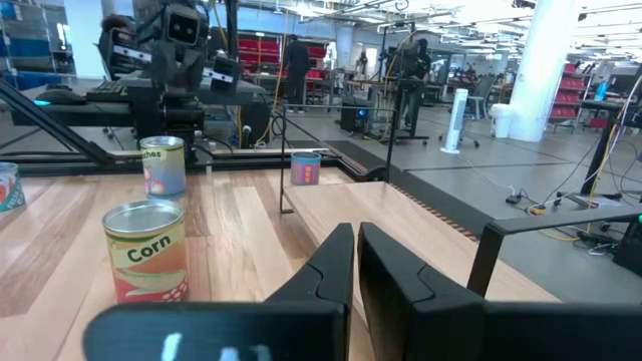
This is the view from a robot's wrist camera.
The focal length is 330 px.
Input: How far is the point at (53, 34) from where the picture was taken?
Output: 329.7 cm.
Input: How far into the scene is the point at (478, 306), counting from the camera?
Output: 3.8 cm.
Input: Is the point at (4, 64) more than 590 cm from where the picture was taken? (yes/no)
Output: No.
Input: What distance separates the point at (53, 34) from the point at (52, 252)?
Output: 408.8 cm.
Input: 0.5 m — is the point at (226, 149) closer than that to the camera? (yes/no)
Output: No.
